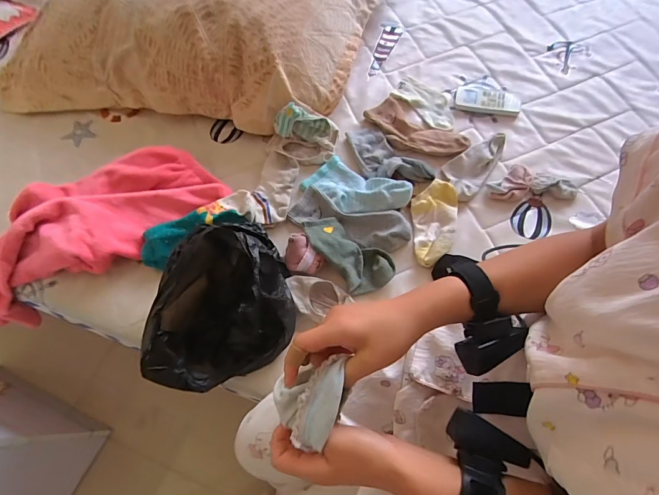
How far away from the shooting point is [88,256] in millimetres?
608

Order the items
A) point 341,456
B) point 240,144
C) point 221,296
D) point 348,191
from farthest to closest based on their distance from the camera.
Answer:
point 240,144
point 348,191
point 221,296
point 341,456

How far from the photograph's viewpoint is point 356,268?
2.012ft

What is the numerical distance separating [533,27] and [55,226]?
1.05 m

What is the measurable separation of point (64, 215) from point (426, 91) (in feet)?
2.33

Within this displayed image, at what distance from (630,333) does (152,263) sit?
0.64 metres

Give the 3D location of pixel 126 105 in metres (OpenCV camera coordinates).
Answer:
(-0.417, -0.291, 0.797)

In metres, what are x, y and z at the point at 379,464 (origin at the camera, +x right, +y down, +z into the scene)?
(0.042, 0.183, 0.308)

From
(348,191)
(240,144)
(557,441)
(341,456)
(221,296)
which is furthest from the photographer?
(240,144)

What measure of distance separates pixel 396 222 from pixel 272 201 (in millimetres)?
226

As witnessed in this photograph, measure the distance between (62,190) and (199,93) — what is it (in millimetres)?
300

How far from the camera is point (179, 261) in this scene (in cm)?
52.6

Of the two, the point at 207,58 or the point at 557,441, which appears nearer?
the point at 557,441

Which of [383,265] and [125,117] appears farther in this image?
[125,117]

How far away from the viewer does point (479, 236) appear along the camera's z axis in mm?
638

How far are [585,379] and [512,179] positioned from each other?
49.7 cm

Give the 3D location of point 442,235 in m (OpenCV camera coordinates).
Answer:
(0.196, -0.020, 0.631)

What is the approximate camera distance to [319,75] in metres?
0.71

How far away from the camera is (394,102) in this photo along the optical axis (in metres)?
0.75

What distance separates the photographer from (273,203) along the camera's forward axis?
0.68 metres

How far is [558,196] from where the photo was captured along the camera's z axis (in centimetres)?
65.4

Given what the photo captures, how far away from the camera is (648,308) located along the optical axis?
8.18 inches
